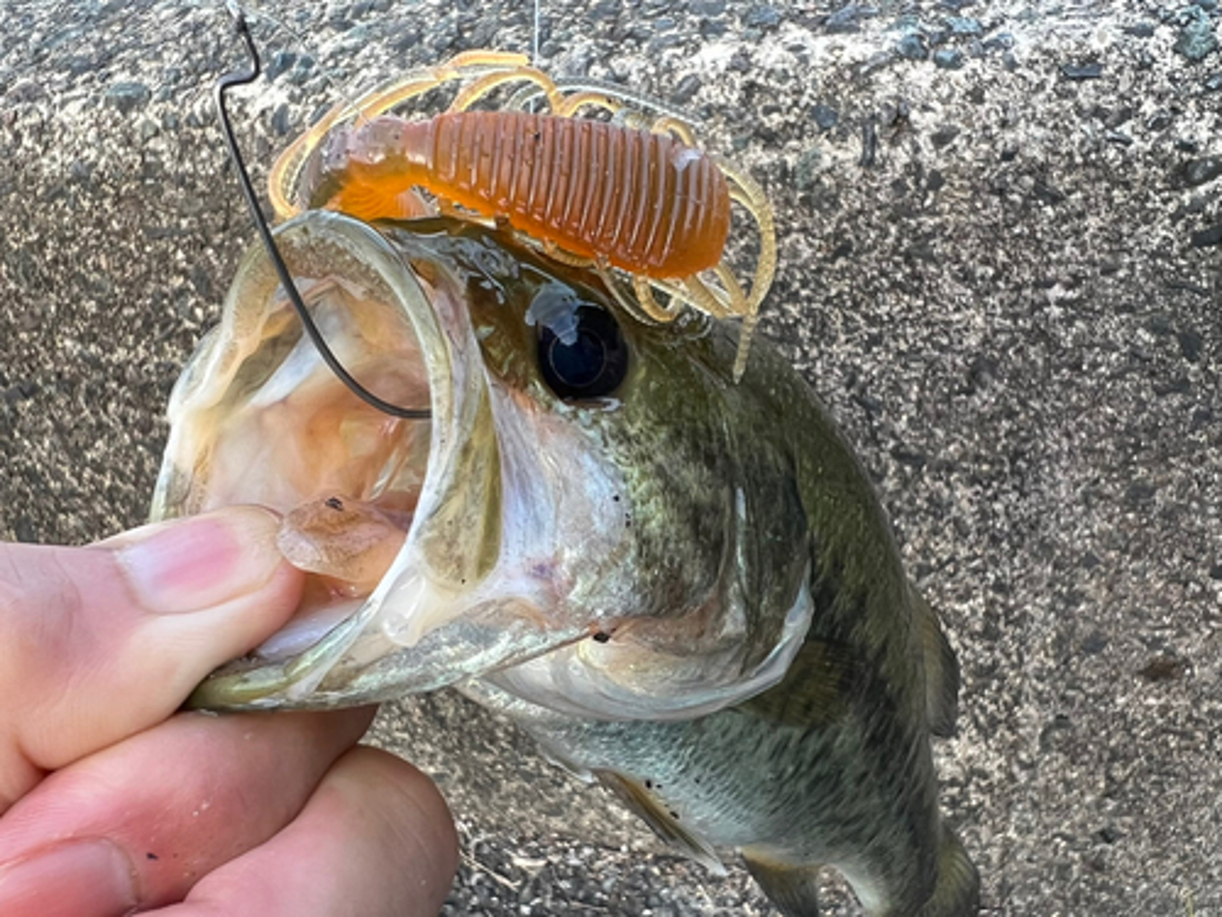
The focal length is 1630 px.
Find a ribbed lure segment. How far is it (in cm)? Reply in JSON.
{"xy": [585, 187], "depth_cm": 21.0}
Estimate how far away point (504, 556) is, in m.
0.22
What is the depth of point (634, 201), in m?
0.21
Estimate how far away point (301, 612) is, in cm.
23.5
